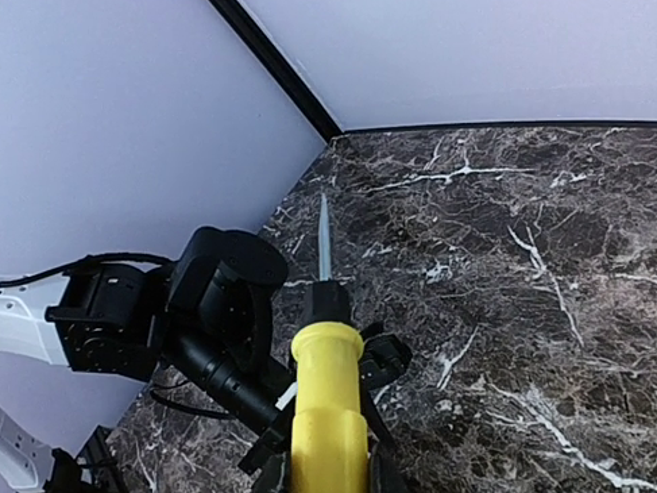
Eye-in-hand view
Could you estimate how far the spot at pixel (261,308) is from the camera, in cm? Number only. 30.6
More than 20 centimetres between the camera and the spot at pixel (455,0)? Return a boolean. True
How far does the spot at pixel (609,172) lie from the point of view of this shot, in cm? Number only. 43.1
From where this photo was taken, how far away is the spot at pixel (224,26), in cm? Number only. 77.4
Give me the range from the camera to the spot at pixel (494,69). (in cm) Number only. 55.6
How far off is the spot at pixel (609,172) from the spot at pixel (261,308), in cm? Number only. 38.8
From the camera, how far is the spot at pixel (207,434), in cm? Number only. 54.6
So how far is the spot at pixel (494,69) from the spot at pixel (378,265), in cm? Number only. 30.2
